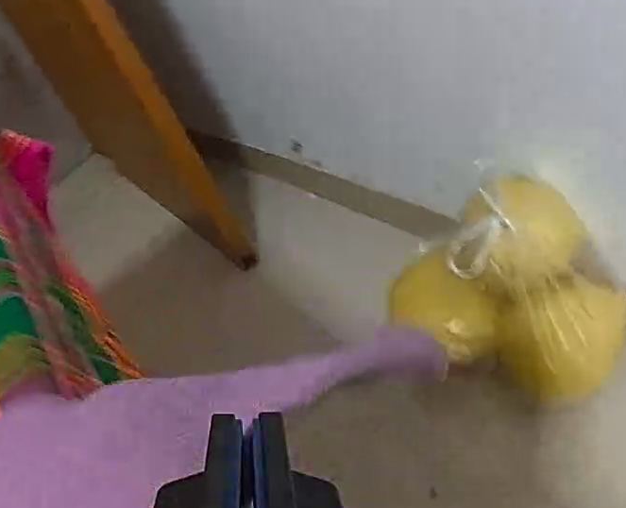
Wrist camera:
<question>Find the depth of the surface at x=554, y=477.</question>
<answer>The surface at x=554, y=477 sits about 73.1 cm away.</answer>
<question>quick check: the surface at x=278, y=127 or the surface at x=475, y=174 closer to cam?</question>
<answer>The surface at x=475, y=174 is nearer the lens.</answer>
<question>Does the surface at x=288, y=266 sit beyond the 300 cm mark from the camera? (yes/no)</question>
<answer>no</answer>
<question>At what distance from the camera does the surface at x=74, y=492 appear?</question>
<answer>15.0 cm, roughly.</answer>
<question>So how far away from us is the surface at x=601, y=159 in this picture?</question>
<answer>Looks like 67.8 cm.</answer>
<question>Give me the depth of the surface at x=109, y=194.</question>
<answer>That's 173.4 cm.</answer>
<question>Distance, the surface at x=109, y=194 to the surface at x=554, y=477?</question>
<answer>Somewhere around 149.6 cm.</answer>
